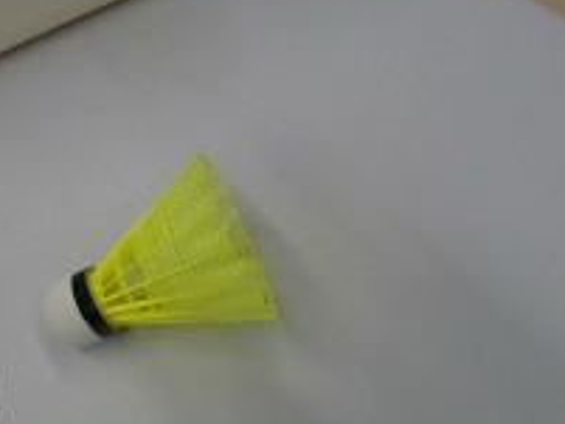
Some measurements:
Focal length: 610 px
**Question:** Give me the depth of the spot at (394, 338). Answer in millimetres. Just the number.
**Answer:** 228

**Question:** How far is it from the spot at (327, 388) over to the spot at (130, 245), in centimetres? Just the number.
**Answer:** 8.6

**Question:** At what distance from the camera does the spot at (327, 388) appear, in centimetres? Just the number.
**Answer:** 21.5

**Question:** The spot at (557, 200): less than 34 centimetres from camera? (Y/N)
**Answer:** Y

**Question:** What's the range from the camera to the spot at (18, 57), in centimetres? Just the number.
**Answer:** 31.9

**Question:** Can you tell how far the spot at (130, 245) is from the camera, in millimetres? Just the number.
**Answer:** 206

